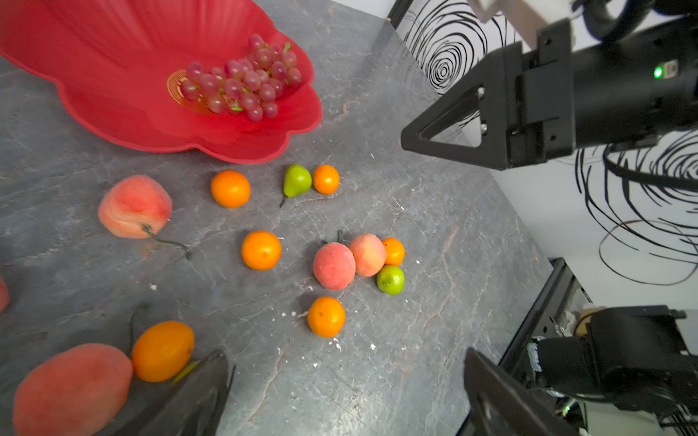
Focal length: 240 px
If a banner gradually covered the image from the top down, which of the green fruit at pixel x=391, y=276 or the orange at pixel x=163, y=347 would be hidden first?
the green fruit
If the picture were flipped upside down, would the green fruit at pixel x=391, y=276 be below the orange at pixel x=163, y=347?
yes
